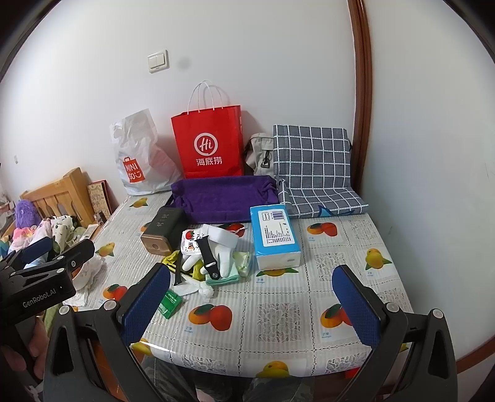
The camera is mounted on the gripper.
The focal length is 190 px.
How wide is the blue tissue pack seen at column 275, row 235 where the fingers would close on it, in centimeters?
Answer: About 8.7 cm
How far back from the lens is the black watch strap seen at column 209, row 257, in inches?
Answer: About 14.2 in
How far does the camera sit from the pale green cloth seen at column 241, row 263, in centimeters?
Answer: About 37.8 cm
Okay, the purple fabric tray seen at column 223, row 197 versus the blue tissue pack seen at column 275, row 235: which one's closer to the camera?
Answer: The blue tissue pack
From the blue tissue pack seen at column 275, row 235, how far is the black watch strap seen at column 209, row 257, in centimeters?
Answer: About 14.3 cm
